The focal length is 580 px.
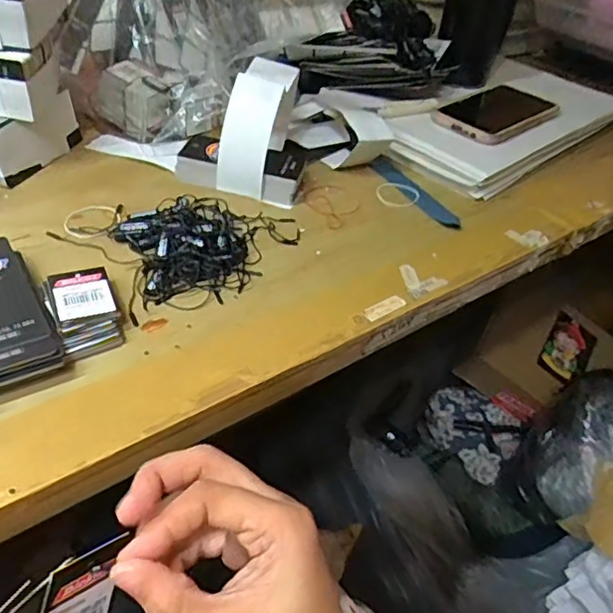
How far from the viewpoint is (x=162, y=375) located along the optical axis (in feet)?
1.146

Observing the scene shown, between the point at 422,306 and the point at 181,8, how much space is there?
449mm

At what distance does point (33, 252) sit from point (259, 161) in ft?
0.646

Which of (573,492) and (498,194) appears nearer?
(498,194)

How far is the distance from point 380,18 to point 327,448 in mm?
702

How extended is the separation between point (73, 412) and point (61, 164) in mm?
289

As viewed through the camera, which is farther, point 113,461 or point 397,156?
point 397,156

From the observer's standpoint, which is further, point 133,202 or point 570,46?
point 570,46

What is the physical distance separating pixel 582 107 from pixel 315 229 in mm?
393

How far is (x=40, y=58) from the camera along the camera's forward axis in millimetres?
472

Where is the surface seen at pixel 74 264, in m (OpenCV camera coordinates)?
(-0.170, -0.031, 0.416)

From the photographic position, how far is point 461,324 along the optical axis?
954 mm

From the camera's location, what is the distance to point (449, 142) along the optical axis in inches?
24.02

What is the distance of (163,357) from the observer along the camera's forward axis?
361 mm

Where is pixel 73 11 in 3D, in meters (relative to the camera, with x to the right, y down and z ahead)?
(-0.263, -0.333, 0.638)

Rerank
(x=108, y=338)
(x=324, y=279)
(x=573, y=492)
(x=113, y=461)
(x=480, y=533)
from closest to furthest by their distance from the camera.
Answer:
(x=113, y=461), (x=108, y=338), (x=324, y=279), (x=573, y=492), (x=480, y=533)

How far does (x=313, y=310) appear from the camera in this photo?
1.373 feet

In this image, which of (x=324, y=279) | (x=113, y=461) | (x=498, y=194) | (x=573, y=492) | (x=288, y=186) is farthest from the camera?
(x=573, y=492)

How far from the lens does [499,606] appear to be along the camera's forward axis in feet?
2.571

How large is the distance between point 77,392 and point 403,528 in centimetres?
62.5

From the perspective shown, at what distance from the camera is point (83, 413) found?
320mm

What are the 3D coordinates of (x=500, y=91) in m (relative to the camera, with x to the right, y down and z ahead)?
(0.230, -0.255, 0.707)

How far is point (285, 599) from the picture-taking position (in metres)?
0.215
